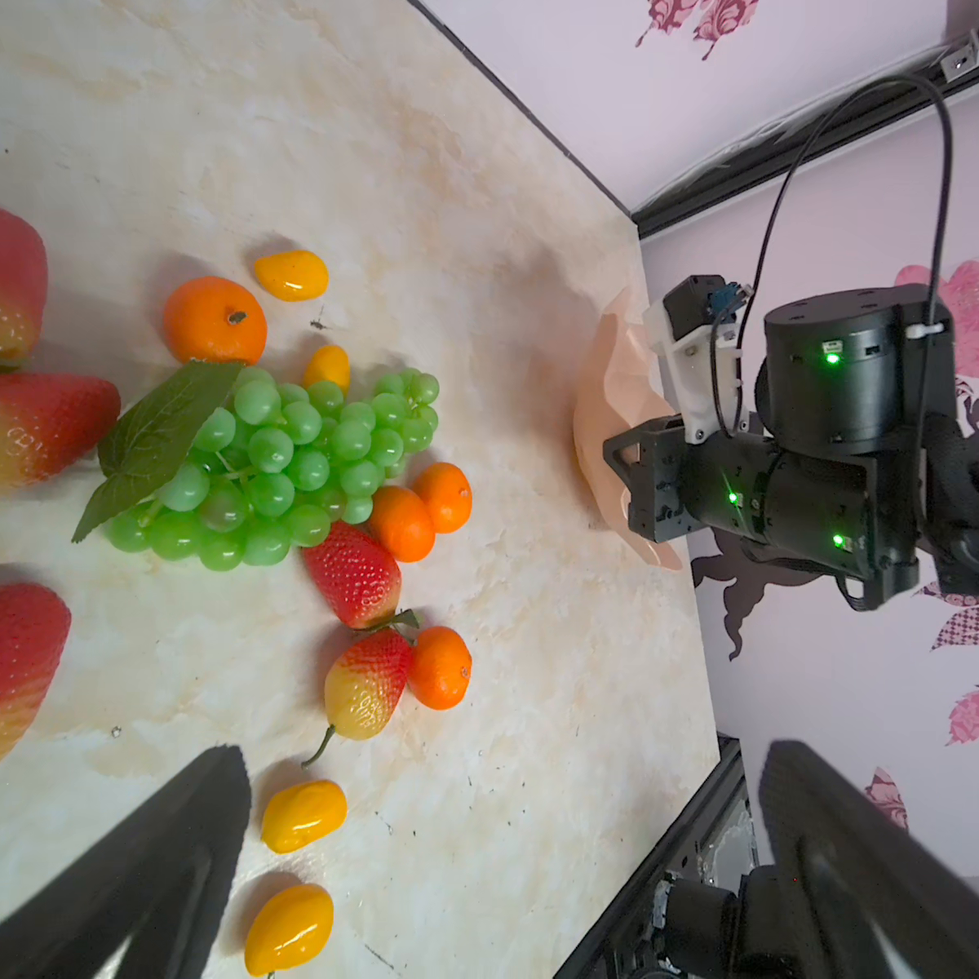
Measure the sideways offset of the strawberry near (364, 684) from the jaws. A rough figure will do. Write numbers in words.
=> sixty-three millimetres left
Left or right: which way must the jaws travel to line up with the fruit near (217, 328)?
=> left
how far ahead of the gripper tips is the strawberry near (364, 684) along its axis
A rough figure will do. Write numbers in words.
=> one hundred twenty-eight millimetres
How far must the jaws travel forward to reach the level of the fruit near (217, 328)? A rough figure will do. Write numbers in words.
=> one hundred seventy-seven millimetres
